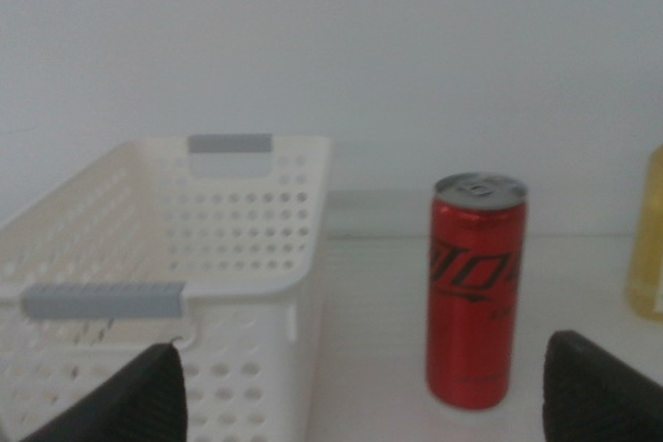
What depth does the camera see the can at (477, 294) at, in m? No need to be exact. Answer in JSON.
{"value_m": 0.34}
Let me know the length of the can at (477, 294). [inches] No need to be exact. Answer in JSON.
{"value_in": 6}
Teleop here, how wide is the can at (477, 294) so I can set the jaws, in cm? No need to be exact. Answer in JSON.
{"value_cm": 5}
